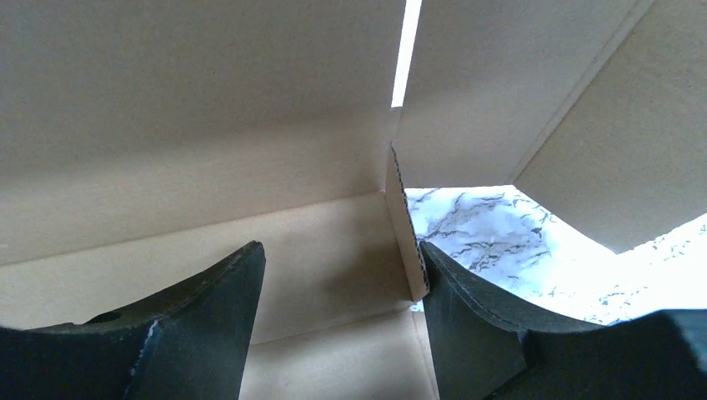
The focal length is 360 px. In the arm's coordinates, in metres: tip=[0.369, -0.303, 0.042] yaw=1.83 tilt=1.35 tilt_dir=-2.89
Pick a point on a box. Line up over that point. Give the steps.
Box: pixel (204, 125)
Going straight down, the gripper lands at: (338, 265)
Offset right in the picture ≈ -0.045 m
Offset up in the picture ≈ 0.024 m
Picture right, in the arm's axes = (cos(yaw), sin(yaw)) = (cos(1.83), sin(1.83)) = (-0.256, 0.967)
Picture up, in the arm's axes = (-sin(yaw), cos(yaw)) = (-0.967, -0.256)
Move = offset right · picture right + offset up · picture up = -0.045 · (-0.256, 0.967) + 0.024 · (-0.967, -0.256) = (-0.012, -0.050) m
Target = tip + move = (0.369, -0.303) + (-0.012, -0.050) = (0.357, -0.353) m
Distance to move = √((-0.012)² + (-0.050)²) = 0.051 m
Lined up before moving (within 0.02 m)? 0.051 ≥ 0.02, so no
